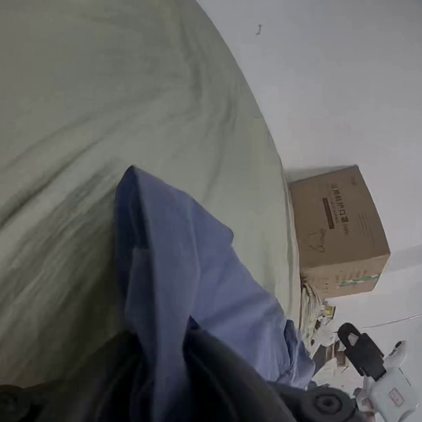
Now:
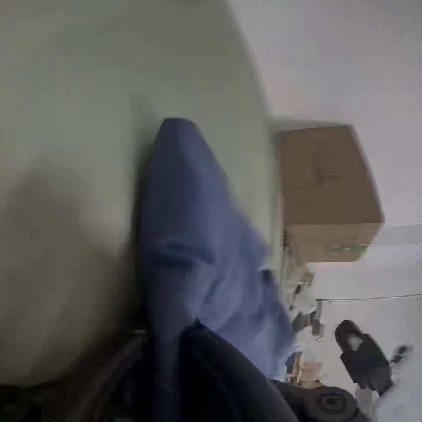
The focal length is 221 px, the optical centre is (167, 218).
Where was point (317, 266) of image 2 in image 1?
[335, 301]
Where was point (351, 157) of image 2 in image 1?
[358, 197]
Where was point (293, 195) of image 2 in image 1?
[308, 239]
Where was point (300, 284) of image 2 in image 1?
[319, 319]
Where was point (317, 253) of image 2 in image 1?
[333, 289]
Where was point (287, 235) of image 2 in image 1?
[304, 277]
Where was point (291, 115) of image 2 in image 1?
[301, 165]
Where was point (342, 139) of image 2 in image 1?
[348, 181]
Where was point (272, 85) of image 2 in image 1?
[283, 141]
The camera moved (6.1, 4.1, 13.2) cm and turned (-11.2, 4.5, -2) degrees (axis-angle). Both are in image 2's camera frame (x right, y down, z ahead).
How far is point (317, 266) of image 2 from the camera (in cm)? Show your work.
Match in image 1: (335, 301)
Lens distortion: too large to triangulate
Depth by eye: about 247.3 cm
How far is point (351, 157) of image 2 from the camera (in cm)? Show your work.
Match in image 1: (358, 197)
Lens distortion: too large to triangulate
Depth by eye: about 82.5 cm
